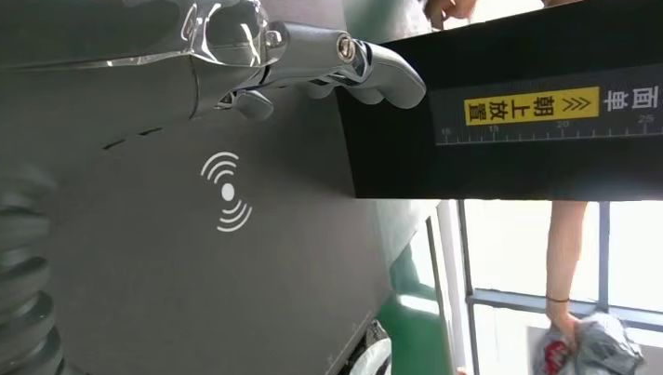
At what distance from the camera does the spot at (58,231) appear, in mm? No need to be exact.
Looks like 159 mm.

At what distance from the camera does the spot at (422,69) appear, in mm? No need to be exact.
Looks like 303 mm.

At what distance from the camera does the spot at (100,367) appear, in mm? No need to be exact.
Looks like 175 mm.

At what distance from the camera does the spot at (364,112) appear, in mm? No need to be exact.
Looks like 338 mm.

